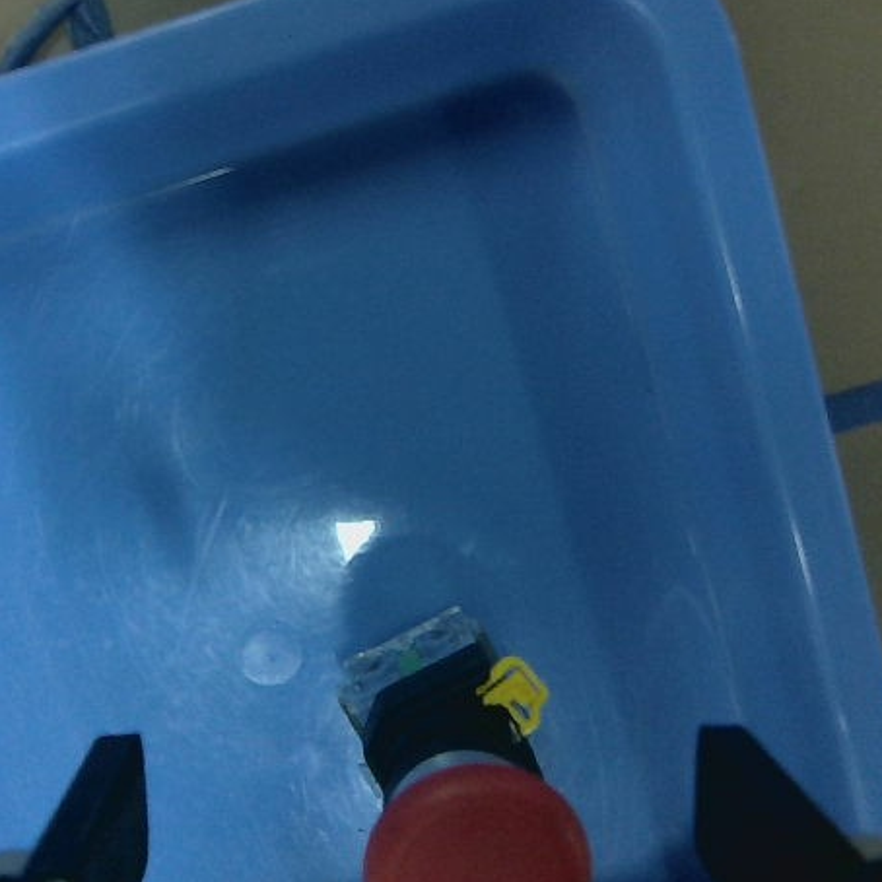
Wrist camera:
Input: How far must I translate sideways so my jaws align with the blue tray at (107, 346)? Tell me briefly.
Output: Estimate: 6.6 centimeters to the left.
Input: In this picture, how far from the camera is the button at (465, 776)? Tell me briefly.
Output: Somewhere near 14.9 centimeters.
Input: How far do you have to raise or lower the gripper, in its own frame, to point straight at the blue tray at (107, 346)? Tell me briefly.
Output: 7.0 centimeters up in the tool frame.
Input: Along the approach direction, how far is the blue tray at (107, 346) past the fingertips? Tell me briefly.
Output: Roughly 5.2 centimeters.
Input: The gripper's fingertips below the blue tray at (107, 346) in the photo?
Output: Yes.
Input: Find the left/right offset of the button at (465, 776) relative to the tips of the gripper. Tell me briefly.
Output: About 0.8 centimeters to the right.
